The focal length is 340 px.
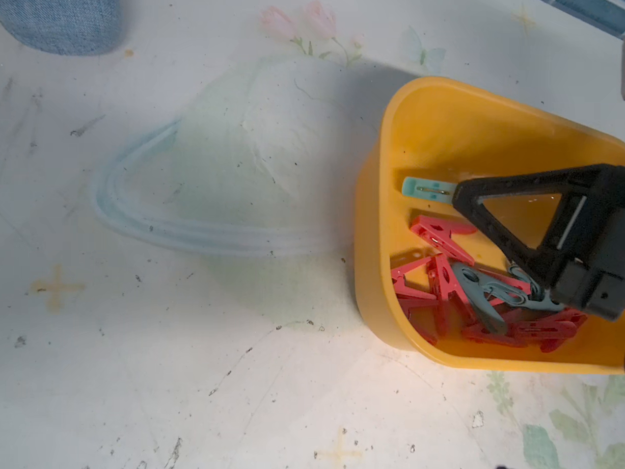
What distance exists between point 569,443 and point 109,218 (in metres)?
0.374

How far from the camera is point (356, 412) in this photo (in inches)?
8.43

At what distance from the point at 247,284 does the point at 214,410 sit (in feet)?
0.236

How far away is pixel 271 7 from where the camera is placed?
280 millimetres

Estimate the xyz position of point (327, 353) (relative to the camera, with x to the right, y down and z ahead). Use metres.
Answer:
(0.010, 0.075, 0.219)

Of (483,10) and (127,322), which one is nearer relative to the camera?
(127,322)

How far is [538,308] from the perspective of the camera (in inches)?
10.41

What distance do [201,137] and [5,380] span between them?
16.3 centimetres

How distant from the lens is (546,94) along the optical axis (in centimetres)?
35.9

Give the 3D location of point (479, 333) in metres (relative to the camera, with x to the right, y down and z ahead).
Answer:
(0.124, 0.070, 0.242)

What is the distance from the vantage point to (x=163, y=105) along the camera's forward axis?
0.768ft

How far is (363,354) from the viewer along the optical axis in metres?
0.226

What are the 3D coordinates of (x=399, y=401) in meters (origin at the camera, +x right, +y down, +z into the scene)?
(0.061, 0.110, 0.224)

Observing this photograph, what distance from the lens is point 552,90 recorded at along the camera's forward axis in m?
0.363

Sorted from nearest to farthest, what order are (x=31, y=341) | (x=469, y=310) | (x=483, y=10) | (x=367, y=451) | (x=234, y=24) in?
(x=31, y=341) < (x=367, y=451) < (x=469, y=310) < (x=234, y=24) < (x=483, y=10)

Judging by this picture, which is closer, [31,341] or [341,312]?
[31,341]

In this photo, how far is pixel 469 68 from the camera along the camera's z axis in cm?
33.2

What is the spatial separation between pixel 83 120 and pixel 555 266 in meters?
0.267

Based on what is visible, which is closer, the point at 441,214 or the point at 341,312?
the point at 341,312

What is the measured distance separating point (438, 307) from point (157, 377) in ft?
0.626

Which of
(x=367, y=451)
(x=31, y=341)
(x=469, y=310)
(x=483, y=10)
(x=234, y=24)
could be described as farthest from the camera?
(x=483, y=10)

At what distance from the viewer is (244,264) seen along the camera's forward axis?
22.1cm

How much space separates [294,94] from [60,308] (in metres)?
0.195
